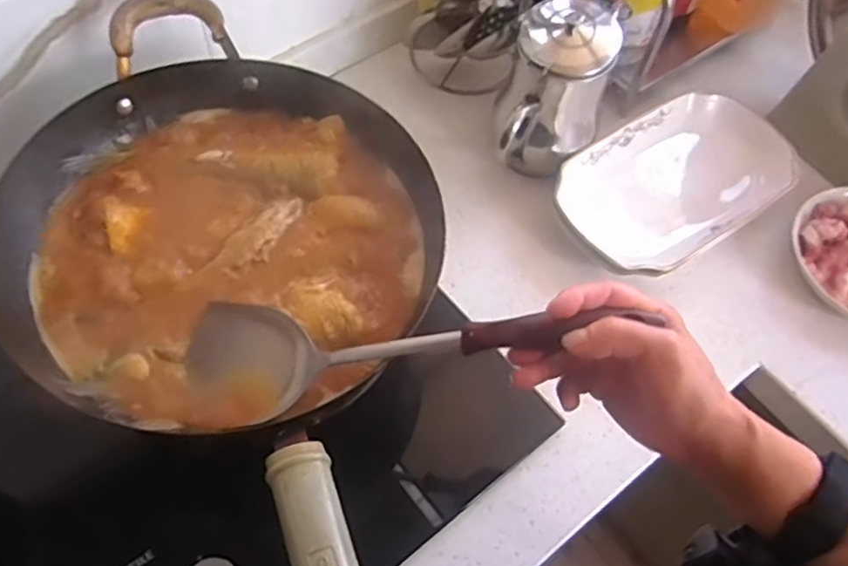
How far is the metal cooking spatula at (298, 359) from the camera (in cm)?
43.0
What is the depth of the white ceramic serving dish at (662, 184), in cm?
69.9
